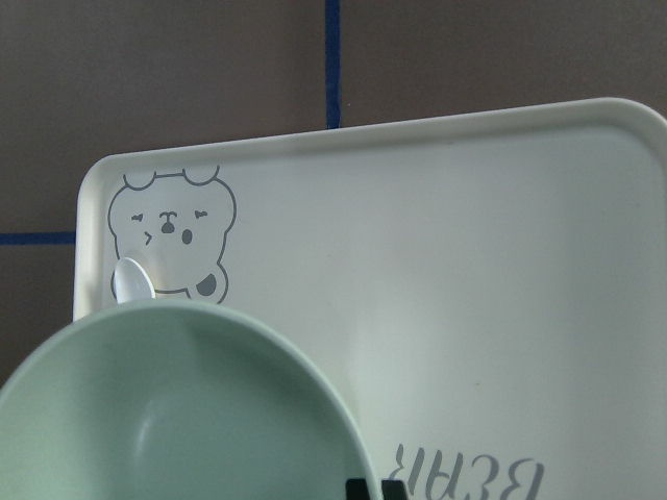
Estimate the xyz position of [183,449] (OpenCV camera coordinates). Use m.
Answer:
(-0.059, 0.078, 0.188)

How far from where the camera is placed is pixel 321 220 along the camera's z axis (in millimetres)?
297

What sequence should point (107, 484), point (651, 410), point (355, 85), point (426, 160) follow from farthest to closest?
point (355, 85), point (426, 160), point (651, 410), point (107, 484)

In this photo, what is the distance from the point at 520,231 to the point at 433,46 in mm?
119

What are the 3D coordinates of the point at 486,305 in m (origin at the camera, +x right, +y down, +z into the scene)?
(0.081, 0.031, 0.259)

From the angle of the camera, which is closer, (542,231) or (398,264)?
(542,231)

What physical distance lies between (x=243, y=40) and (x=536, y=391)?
0.28 meters

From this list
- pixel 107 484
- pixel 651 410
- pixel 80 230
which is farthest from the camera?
pixel 80 230

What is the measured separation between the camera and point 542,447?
244mm

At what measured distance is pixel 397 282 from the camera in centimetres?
27.7

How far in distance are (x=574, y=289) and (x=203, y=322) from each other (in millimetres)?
182

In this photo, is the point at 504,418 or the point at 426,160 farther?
the point at 426,160

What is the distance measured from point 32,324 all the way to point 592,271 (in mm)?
404

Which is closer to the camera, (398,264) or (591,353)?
(591,353)

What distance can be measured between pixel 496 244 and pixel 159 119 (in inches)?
9.88

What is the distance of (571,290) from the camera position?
24.4 centimetres

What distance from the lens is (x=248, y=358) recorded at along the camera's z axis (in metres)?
0.19

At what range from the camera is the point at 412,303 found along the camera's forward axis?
0.27 meters

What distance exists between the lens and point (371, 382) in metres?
0.28

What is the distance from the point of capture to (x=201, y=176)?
1.092 feet

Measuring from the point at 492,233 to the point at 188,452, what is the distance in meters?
0.18

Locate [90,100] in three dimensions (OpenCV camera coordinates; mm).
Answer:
(-193, -117, 380)

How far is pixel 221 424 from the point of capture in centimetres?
18.8
